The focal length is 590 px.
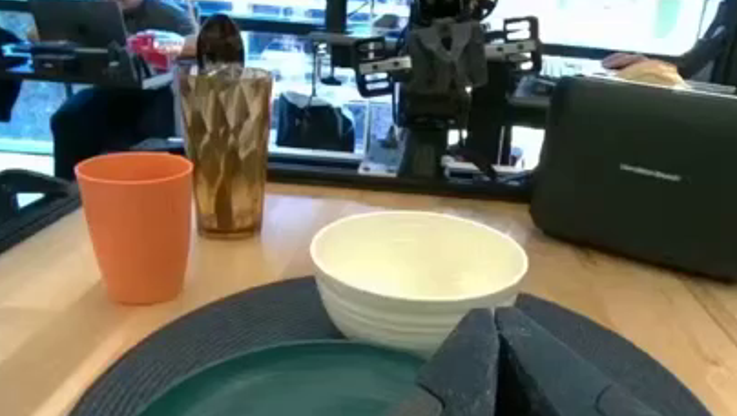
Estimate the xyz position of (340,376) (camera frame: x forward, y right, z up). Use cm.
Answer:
(35.6, -1.6, -10.2)

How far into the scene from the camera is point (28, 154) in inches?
133.24

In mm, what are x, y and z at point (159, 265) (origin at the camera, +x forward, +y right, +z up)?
(462, -155, -44)

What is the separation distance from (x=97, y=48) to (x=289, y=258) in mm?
1808

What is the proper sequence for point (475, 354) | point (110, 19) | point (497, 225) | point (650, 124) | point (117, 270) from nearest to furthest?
point (475, 354), point (117, 270), point (650, 124), point (497, 225), point (110, 19)

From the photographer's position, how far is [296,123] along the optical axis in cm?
330.1

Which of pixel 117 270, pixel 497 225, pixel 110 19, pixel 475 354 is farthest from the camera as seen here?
pixel 110 19

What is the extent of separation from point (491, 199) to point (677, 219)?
257mm

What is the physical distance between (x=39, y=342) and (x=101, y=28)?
6.689ft

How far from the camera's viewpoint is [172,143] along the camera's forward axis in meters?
0.83

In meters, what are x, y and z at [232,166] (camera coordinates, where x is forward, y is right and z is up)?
(0.570, -0.125, 0.038)

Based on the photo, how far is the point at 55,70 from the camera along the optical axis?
2034 mm

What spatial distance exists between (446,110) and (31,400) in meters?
0.52

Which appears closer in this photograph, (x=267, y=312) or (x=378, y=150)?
(x=267, y=312)

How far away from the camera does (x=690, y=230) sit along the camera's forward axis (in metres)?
0.53

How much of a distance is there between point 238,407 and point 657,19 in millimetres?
3639

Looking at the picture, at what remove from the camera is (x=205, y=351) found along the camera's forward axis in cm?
40.8

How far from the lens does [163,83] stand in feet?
6.92

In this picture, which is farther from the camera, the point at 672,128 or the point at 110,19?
the point at 110,19

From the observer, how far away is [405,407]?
67mm

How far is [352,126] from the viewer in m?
3.19

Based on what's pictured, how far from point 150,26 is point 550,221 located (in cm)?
236.6

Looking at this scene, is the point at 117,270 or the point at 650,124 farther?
the point at 650,124
